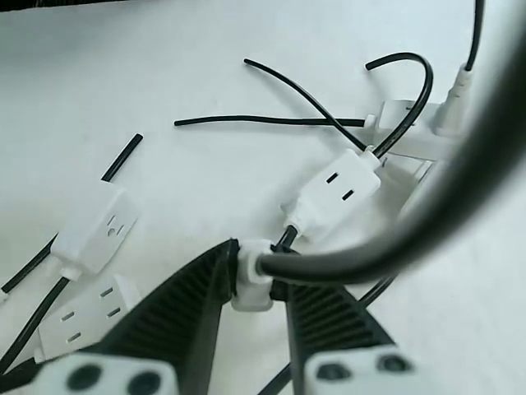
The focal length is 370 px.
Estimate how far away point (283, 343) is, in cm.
18.8
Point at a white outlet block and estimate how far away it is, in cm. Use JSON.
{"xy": [80, 322], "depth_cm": 18.7}
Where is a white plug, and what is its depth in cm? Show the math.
Location: (340, 188)
Endpoints: (316, 176), (350, 213)
Apparent size = sqrt((350 - 316)^2 + (213 - 176)^2) = 50 px
Physical size: about 2.7 cm
Depth = focal length * physical size / apparent size = 370 * 2.7 / 50 = 20.0 cm
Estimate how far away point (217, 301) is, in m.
0.111
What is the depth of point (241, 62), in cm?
28.6
